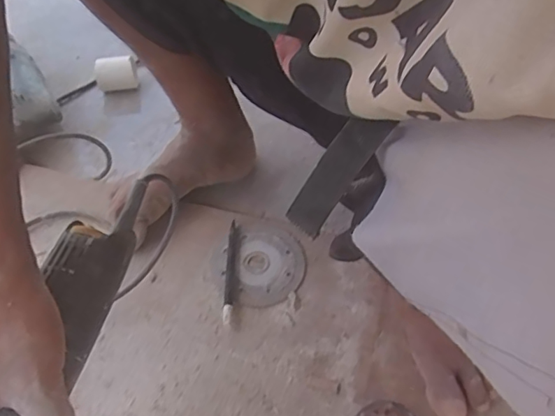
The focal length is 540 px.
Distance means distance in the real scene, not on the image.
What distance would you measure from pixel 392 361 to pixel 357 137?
30.7cm

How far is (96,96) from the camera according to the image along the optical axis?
0.787 metres

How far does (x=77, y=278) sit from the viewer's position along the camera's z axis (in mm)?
364

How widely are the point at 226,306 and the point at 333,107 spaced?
31.5cm

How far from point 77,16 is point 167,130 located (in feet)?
1.222

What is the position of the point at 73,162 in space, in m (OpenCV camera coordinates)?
(-0.270, -0.059, 0.700)

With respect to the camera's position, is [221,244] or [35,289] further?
[221,244]

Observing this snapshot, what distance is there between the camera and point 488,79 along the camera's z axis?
0.551 feet

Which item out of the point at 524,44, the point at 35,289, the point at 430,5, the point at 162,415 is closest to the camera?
the point at 524,44

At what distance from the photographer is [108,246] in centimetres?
38.5

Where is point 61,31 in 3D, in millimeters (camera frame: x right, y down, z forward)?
(-383, -313, 929)

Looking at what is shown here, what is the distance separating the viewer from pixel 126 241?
0.401 m

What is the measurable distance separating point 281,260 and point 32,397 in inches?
12.99

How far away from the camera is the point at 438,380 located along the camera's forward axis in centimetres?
51.0

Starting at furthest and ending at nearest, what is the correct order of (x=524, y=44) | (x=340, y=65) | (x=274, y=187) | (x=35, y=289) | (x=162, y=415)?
(x=274, y=187) > (x=162, y=415) > (x=35, y=289) > (x=340, y=65) > (x=524, y=44)

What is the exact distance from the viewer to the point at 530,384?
0.181 meters

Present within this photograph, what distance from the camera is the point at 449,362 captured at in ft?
1.690

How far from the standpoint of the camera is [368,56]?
0.824ft

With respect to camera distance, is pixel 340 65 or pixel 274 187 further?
pixel 274 187

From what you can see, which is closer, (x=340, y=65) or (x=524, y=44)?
(x=524, y=44)

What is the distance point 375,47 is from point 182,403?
38.1 cm

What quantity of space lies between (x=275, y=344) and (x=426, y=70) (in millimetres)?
394

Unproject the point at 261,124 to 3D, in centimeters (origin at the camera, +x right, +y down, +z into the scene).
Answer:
(-2.2, -11.4, 72.7)
